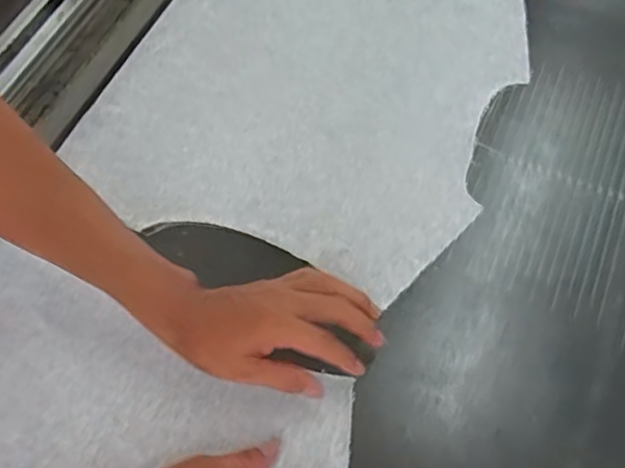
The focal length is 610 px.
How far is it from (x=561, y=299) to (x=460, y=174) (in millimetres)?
151

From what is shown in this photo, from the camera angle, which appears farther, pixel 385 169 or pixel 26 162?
pixel 385 169

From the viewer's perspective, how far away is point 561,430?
49.4 cm

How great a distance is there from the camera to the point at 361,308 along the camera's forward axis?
49.3 cm

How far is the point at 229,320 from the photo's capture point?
0.460 metres

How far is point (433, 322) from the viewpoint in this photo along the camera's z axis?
53.2 cm

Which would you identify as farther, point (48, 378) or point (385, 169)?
point (385, 169)

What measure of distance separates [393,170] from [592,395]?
0.879 feet

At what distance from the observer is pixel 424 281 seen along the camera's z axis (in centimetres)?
55.4

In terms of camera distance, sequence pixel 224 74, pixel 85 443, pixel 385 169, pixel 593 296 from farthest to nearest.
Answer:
1. pixel 224 74
2. pixel 385 169
3. pixel 593 296
4. pixel 85 443

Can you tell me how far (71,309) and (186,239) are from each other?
118 millimetres

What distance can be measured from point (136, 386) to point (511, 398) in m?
0.313

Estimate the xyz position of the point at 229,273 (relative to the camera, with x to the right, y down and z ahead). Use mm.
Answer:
(-77, 36, 571)

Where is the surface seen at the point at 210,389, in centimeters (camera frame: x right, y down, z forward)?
(-8.4, 12.9, 51.0)

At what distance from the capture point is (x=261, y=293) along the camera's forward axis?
0.472 m

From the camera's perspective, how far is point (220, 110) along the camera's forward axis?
0.644 metres

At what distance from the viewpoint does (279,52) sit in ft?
2.218

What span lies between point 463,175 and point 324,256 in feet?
0.532

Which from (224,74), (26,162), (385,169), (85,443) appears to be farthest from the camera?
(224,74)

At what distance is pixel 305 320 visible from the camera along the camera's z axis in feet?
1.531

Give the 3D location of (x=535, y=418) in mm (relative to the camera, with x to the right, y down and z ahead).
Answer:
(183, 151, 498)

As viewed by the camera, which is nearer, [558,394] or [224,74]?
[558,394]

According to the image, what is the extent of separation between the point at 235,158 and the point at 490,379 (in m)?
0.318
